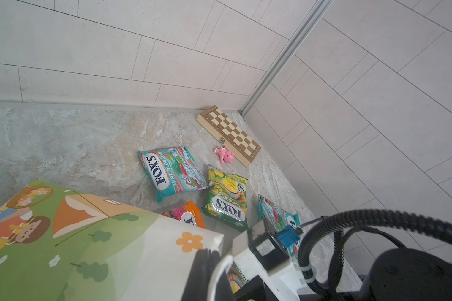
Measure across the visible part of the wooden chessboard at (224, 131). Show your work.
Physical size: about 24.3 cm
Edge pixels: (203, 111), (254, 158)
Size in the image = sqrt((254 - 203)^2 + (158 - 111)^2) = 69 px
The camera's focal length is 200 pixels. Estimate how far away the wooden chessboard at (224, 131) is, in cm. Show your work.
Distance = focal length * physical size / size in the image = 200 * 24.3 / 69 = 70.4 cm
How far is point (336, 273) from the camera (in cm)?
23.1
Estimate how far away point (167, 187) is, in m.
0.477
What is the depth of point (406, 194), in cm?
59.2
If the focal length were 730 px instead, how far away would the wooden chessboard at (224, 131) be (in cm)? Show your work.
Distance = focal length * physical size / size in the image = 730 * 24.3 / 69 = 257.1 cm
